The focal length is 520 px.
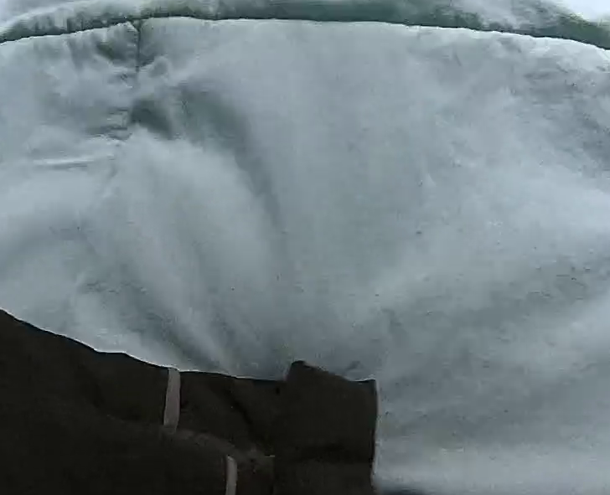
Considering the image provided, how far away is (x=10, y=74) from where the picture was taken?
0.597 ft

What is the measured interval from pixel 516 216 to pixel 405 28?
0.261ft

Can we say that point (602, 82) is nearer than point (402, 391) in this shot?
No

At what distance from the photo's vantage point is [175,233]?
0.474 ft

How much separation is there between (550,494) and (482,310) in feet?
0.162

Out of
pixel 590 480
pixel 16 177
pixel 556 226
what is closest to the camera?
pixel 590 480

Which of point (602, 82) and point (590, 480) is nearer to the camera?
point (590, 480)

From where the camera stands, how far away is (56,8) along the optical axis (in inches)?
7.72

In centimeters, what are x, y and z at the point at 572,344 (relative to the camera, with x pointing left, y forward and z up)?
(-6.9, 11.9, -2.2)

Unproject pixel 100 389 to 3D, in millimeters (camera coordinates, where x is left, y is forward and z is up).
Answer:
(54, 125, -35)

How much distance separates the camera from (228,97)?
164 mm

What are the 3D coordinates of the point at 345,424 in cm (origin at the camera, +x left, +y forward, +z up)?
(-0.9, 10.9, -3.9)

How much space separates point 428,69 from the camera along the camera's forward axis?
0.525ft

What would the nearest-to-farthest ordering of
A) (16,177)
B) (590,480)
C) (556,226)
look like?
(590,480) → (556,226) → (16,177)

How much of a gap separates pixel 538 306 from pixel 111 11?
0.193 m

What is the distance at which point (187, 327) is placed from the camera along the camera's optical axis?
5.16 inches

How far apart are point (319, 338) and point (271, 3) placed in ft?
0.422

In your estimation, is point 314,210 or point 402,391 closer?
point 402,391

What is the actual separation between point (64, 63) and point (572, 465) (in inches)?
8.59

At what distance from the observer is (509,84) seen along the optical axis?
0.155 metres

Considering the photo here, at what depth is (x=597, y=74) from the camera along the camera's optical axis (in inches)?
6.05

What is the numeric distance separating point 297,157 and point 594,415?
0.108 metres

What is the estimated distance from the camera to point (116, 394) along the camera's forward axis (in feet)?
0.407
